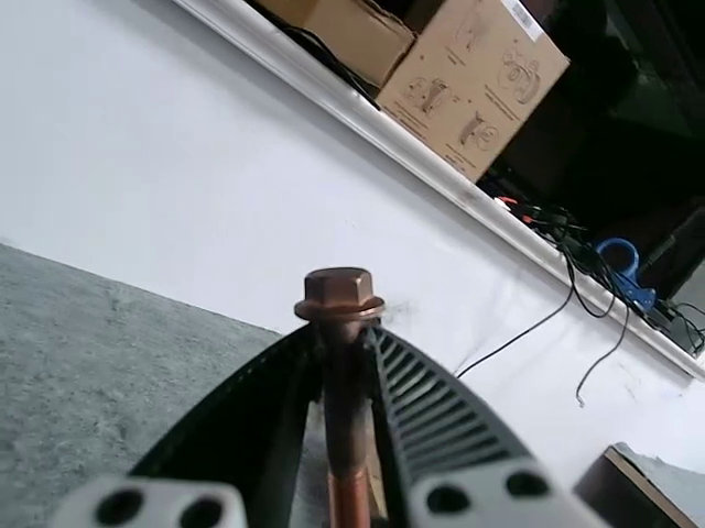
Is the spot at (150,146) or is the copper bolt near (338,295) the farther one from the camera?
The spot at (150,146), it's more distant.

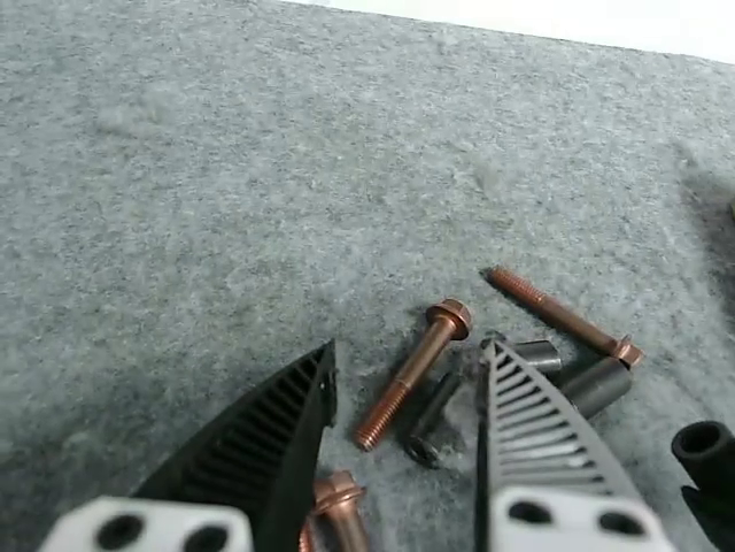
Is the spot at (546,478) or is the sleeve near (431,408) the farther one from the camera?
The sleeve near (431,408), it's more distant.

